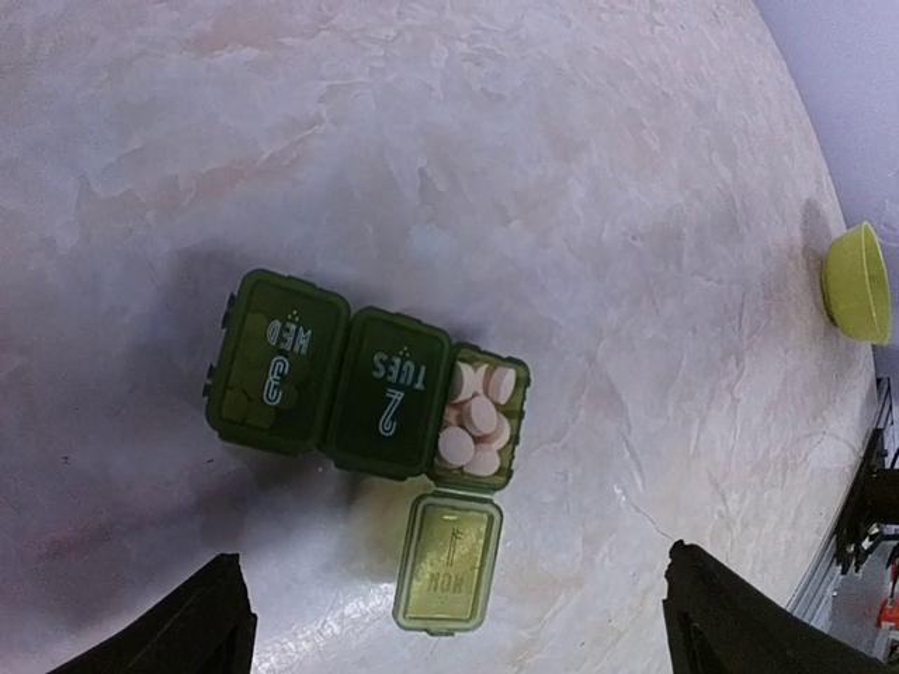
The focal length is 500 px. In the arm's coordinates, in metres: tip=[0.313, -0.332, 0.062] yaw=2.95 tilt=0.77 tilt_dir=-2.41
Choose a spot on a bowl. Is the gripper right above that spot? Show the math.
Bowl: pixel (853, 273)
Spot straight below the gripper: (364, 529)
Gap right in the image ≈ 0.392 m
Gap up in the image ≈ 0.125 m
Image right, in the arm's axes = (cos(yaw), sin(yaw)) = (cos(2.95), sin(2.95)) = (-0.982, 0.190)
Image up, in the arm's axes = (-sin(yaw), cos(yaw)) = (-0.190, -0.982)
Move = gap right × image right + gap up × image up = 0.392 × (-0.982, 0.190) + 0.125 × (-0.190, -0.982) = (-0.409, -0.048) m
Goal = tip + move = (0.313, -0.332) + (-0.409, -0.048) = (-0.096, -0.380) m
Distance to move = √((-0.409)² + (-0.048)²) = 0.412 m
Lined up (within 0.02 m)? 0.412 ≥ 0.02, so no
